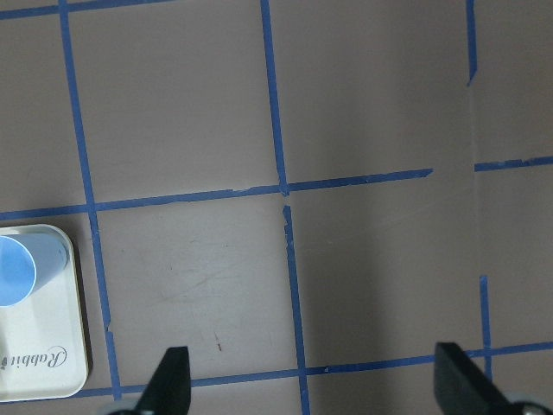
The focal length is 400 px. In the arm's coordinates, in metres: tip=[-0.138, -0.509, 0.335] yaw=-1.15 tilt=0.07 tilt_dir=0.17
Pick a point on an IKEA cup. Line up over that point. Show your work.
IKEA cup: at (33, 258)
Where the gripper would land: (286, 241)
Gap right in the image ≈ -0.267 m
Gap up in the image ≈ -0.002 m
Image right, in the arm's axes = (cos(yaw), sin(yaw)) = (cos(-1.15), sin(-1.15)) = (0.408, -0.913)
Image up, in the arm's axes = (-sin(yaw), cos(yaw)) = (0.913, 0.408)
Move = gap right × image right + gap up × image up = -0.267 × (0.408, -0.913) + (-0.002) × (0.913, 0.408) = (-0.111, 0.243) m
Target = tip + move = (-0.138, -0.509) + (-0.111, 0.243) = (-0.249, -0.266) m
Length of the move = √((-0.111)² + 0.243²) = 0.267 m
Lined up before the move (within 0.02 m)? 0.267 ≥ 0.02, so no
